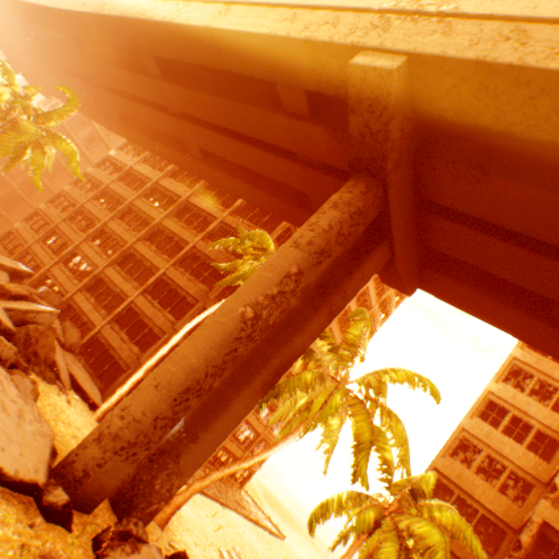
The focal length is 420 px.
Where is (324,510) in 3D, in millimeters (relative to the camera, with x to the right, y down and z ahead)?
(1477, 7665, 14314)

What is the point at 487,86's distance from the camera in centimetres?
1116

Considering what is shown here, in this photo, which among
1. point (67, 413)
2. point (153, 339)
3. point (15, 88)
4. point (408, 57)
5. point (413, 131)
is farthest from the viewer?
point (153, 339)

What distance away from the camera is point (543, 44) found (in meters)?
10.3

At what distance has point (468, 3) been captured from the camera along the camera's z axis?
12.0 meters

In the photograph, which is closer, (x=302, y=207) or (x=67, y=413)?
(x=67, y=413)

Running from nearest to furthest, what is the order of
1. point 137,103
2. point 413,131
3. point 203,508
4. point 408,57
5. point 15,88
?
point 408,57 < point 413,131 < point 15,88 < point 203,508 < point 137,103

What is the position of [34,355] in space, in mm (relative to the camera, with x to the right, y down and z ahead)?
(-9981, 3064, 16820)

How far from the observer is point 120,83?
2932 centimetres

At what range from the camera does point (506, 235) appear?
14852 mm

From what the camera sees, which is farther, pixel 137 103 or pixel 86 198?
pixel 86 198

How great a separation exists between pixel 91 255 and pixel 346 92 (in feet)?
88.8

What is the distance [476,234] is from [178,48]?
1634 centimetres

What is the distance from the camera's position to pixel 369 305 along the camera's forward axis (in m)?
47.1

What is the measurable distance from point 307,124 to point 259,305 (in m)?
8.88

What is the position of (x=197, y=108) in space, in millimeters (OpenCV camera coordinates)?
(-4760, -9814, 23727)

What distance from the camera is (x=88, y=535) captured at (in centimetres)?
991

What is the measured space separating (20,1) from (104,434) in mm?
36818

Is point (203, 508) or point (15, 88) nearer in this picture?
point (15, 88)

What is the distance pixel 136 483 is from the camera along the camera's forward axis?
13.4 m

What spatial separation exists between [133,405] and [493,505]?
21768 millimetres

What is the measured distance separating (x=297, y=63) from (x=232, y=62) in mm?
4128

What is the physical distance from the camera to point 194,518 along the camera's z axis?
21.7 meters
